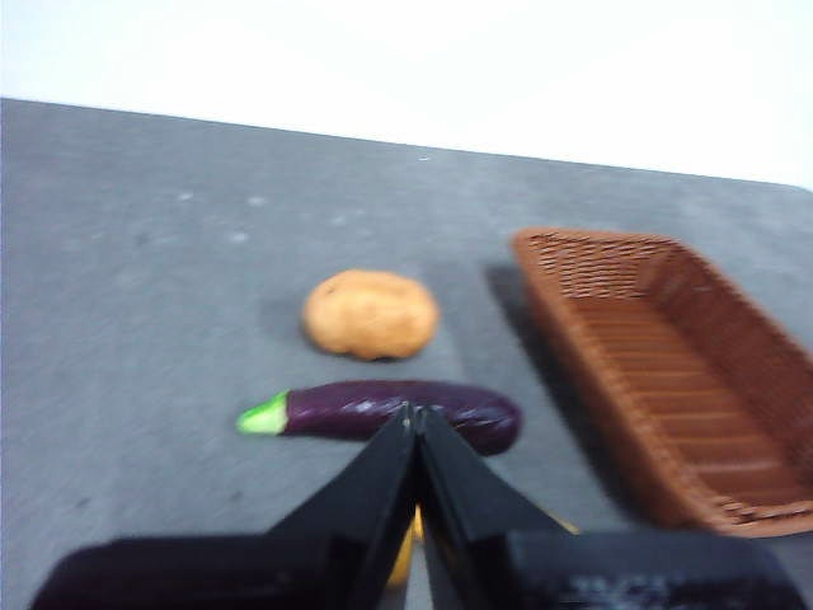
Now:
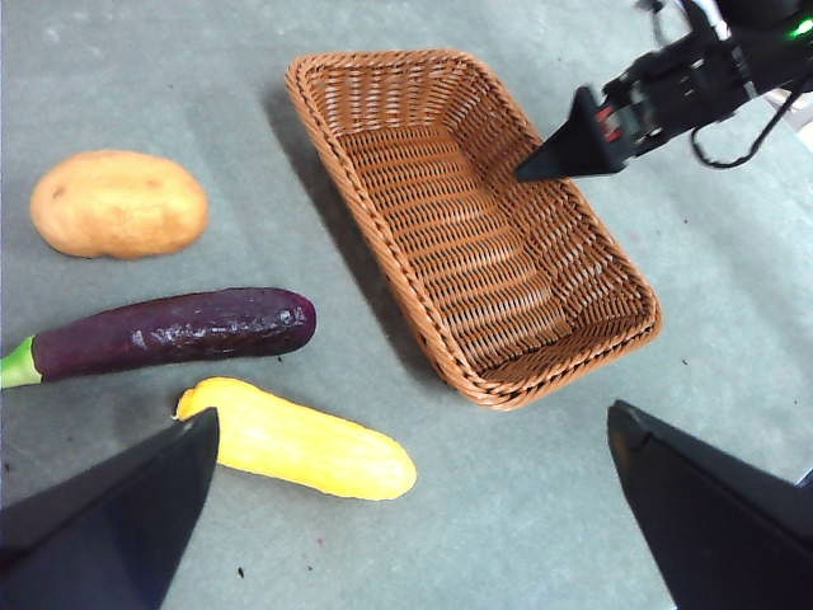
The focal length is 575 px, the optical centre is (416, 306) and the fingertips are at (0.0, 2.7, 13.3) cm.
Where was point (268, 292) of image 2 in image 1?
[479, 392]
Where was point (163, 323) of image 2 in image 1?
[389, 395]
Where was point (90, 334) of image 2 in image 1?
[329, 396]
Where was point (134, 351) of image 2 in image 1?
[361, 414]
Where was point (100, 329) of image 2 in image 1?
[338, 393]
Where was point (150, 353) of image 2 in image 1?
[374, 420]
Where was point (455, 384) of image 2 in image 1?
[676, 496]
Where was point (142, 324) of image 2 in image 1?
[372, 394]
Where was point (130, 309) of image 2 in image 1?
[364, 383]
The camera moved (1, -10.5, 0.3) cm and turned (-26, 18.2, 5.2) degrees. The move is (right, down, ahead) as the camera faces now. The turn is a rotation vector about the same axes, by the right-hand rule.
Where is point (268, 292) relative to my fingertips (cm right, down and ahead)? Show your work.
Match in image 1: (479, 392)
Lens distortion: small
With the camera's turn undone = (479, 392) rotated by (26, -18.2, -5.2) degrees = (285, 124)
Parallax in y = 124 - 292 = -168 px
Pixels from centre = 124 - 306 = -182 px
Depth = (focal length * move down - pixels from centre * move ahead) / parallax = (575 * (-10.5) - (-182) * 0.3) / (-168) = (-6037.5 - (-54.6)) / (-168) = -5982.9 / (-168) = 35.6 cm
Right of the camera = (x - centre x) * depth / focal length = (268 - 416) * 35.6 / 575 = -9.2 cm
Down from the camera = (y - centre y) * depth / focal length = (292 - 306) * 35.6 / 575 = -0.9 cm
From the fingertips = (right, down, depth) - fingertips = (-9.2, -0.9, 35.6) - (0.0, 2.7, 13.3) = (-9.2, -3.6, 22.3) cm
Between the fingers? no
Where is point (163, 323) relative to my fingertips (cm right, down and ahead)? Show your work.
Match in image 1: (389, 395)
Lens distortion: small
With the camera's turn undone = (389, 395) rotated by (26, -18.2, -5.2) degrees = (185, 134)
Parallax in y = 134 - 323 = -189 px
Pixels from centre = 134 - 306 = -172 px
Depth = (focal length * move down - pixels from centre * move ahead) / parallax = (575 * (-10.5) - (-172) * 0.3) / (-189) = (-6037.5 - (-51.6)) / (-189) = -5985.9 / (-189) = 31.7 cm
Right of the camera ~ -13.8 cm
Down from the camera ~ 1.0 cm
From the fingertips = (right, down, depth) - fingertips = (-13.8, 1.0, 31.7) - (0.0, 2.7, 13.3) = (-13.8, -1.7, 18.4) cm
Between the fingers? no
